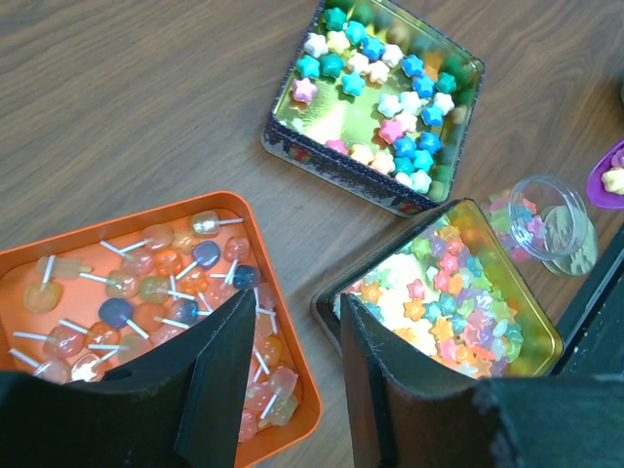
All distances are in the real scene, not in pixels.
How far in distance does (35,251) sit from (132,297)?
0.071 metres

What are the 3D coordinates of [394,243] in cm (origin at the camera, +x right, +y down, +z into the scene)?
(6.6, 0.5, 33.0)

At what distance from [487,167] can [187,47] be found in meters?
0.333

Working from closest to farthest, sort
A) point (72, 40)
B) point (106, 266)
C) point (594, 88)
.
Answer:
point (106, 266) < point (72, 40) < point (594, 88)

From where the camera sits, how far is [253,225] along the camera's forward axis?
0.272 meters

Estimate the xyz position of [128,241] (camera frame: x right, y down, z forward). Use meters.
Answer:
(-0.147, 0.003, 0.293)

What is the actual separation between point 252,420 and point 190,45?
1.074 ft

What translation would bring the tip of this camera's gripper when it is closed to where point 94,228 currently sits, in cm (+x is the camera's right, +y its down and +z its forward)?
(-13.9, -3.0, 9.9)

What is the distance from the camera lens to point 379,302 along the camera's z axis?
1.136 ft

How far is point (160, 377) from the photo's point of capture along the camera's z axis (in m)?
0.069

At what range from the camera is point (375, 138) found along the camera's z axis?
0.380 meters

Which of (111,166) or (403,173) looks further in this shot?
(403,173)

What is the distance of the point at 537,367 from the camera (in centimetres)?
35.6

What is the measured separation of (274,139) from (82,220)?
0.164 metres

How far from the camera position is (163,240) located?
0.298m

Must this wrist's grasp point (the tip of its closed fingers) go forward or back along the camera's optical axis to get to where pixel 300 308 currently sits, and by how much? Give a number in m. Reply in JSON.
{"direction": "forward", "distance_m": 0.183}

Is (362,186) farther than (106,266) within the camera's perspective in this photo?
Yes

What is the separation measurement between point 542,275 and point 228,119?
0.372 metres

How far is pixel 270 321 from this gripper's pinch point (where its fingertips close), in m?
0.168

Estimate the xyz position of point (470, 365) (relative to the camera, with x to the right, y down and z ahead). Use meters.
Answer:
(0.144, 0.121, 0.357)

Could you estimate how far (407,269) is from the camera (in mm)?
362

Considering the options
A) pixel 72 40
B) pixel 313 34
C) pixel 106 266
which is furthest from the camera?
pixel 313 34

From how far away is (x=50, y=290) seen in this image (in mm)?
269

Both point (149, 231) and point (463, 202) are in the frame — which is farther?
point (463, 202)

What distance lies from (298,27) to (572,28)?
0.397m

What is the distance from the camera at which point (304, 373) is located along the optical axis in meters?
0.283

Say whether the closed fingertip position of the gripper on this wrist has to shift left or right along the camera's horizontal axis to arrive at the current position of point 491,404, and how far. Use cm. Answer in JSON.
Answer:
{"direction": "right", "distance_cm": 2.3}
